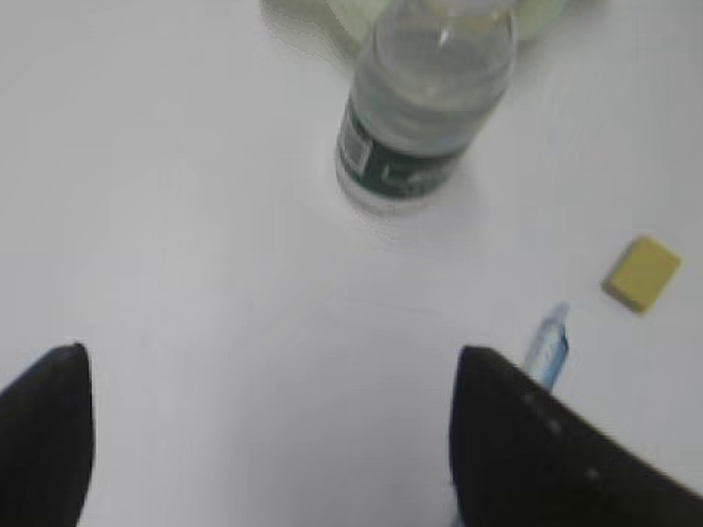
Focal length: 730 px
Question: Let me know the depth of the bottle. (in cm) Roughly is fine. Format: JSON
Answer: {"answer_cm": 27}

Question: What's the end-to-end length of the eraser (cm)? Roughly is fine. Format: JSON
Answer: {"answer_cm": 3}

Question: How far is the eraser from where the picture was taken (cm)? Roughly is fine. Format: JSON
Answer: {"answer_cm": 35}

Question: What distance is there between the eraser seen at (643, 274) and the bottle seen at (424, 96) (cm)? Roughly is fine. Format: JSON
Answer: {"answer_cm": 16}

